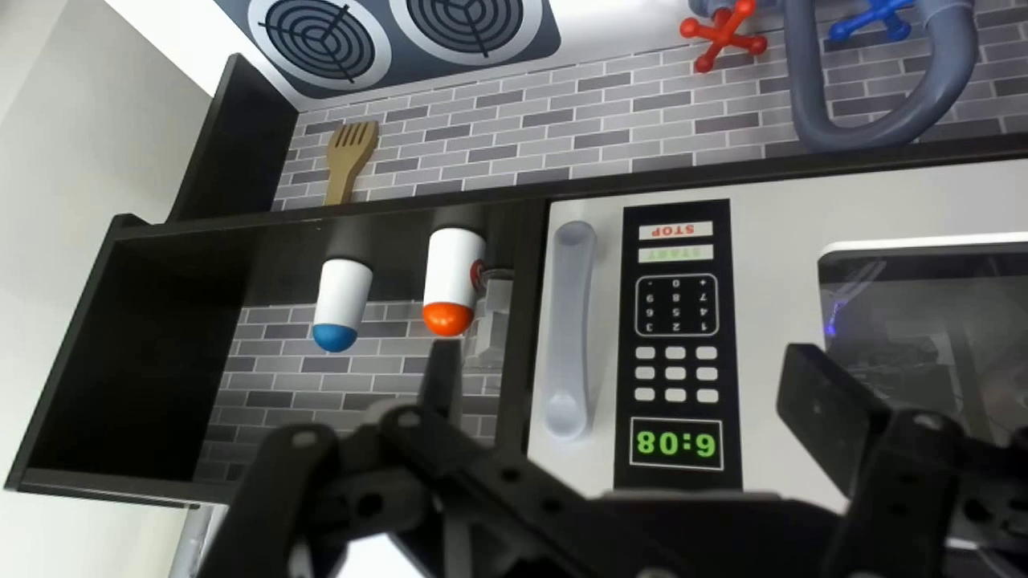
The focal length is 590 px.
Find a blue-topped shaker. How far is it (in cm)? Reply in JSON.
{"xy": [344, 300], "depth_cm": 38.0}
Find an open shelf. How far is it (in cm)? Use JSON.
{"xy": [274, 250], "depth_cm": 38.9}
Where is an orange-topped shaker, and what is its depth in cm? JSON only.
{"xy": [452, 277], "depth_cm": 32.3}
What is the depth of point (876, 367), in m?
0.337
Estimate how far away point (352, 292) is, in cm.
38.6
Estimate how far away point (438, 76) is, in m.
0.515
